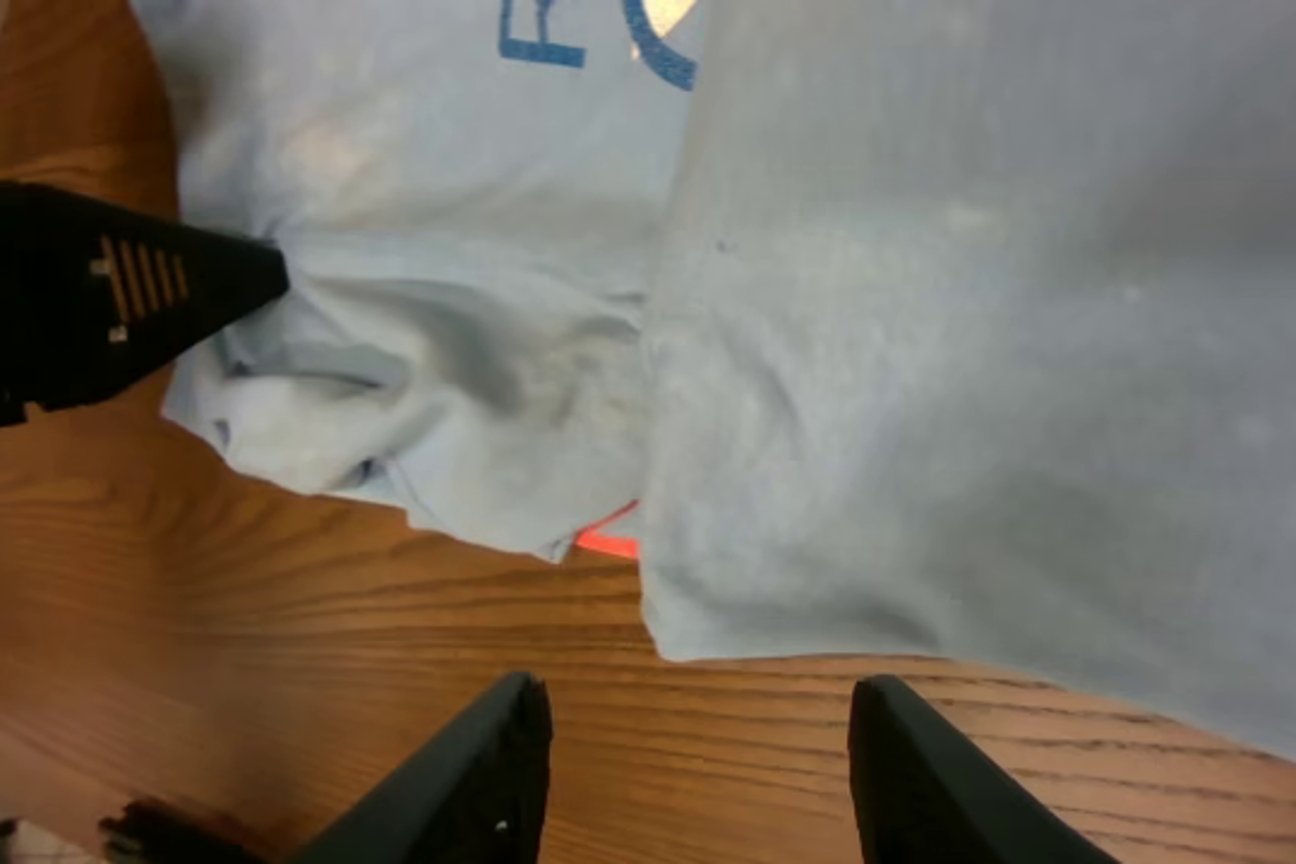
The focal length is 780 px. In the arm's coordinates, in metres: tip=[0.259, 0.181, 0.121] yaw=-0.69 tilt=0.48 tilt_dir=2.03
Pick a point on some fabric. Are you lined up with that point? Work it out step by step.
Fabric: pixel (1057, 327)
Where the gripper would land: (893, 475)
Gap right in the picture ≈ 0.033 m
Gap up in the picture ≈ 0.038 m
Picture right, in the arm's axes = (cos(yaw), sin(yaw)) = (cos(-0.69), sin(-0.69)) = (0.771, -0.637)
Picture up, in the arm's axes = (-sin(yaw), cos(yaw)) = (0.637, 0.771)
Move = gap right × picture right + gap up × picture up = 0.033 × (0.771, -0.637) + 0.038 × (0.637, 0.771) = (0.050, 0.008) m
Target = tip + move = (0.259, 0.181) + (0.050, 0.008) = (0.309, 0.189) m
Length of the move = √(0.050² + 0.008²) = 0.051 m
Lined up (within 0.02 m)? 0.051 ≥ 0.02, so no
